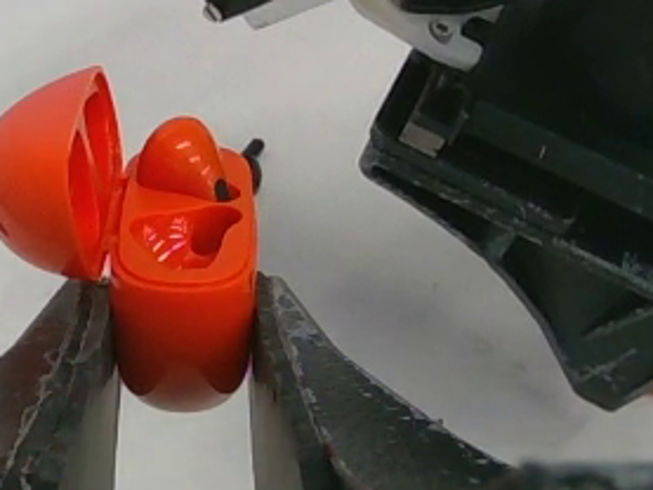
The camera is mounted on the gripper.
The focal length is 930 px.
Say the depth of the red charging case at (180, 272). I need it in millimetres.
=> 122
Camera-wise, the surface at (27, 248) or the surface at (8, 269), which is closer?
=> surface at (27, 248)
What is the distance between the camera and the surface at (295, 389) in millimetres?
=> 98
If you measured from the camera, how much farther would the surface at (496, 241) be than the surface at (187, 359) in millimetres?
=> 115
